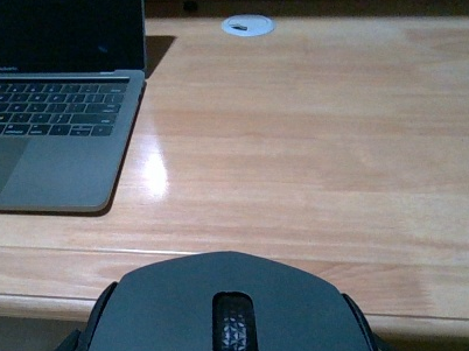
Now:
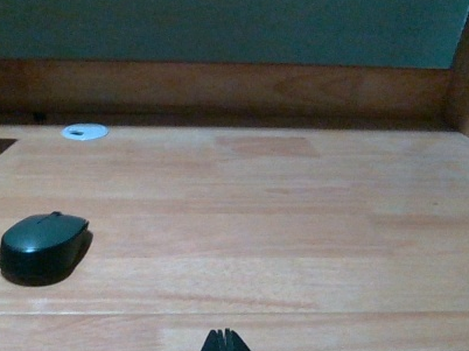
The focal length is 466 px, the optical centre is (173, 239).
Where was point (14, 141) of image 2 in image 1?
[173, 39]
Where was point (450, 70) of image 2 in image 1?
out of view
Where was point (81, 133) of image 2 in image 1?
[244, 28]
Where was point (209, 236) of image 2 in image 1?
[441, 165]
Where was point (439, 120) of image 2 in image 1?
out of view
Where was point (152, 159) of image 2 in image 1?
[339, 61]
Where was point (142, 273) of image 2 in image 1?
[378, 211]
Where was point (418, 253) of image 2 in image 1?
out of view
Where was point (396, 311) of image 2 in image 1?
out of view
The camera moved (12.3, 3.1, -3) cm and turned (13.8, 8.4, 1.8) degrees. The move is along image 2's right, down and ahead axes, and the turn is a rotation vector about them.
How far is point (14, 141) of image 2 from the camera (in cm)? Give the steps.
Same point in image 1: (173, 39)
Lens distortion: small
With the camera's turn undone = (173, 39) rotated by (-13.8, -8.4, -1.8) degrees = (102, 161)
Parallax in x = 102 - 14 = 88 px
Pixels from centre = 102 - 173 = -71 px
Depth = (focal length * move right - pixels from centre * move ahead) / parallax = (466 * 12.3 - (-71) * (-3)) / 88 = (5731.8 - 213) / 88 = 5518.8 / 88 = 62.7 cm
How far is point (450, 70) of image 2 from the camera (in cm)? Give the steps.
Same point in image 1: out of view, so can't triangulate
Depth by eye: about 71.2 cm
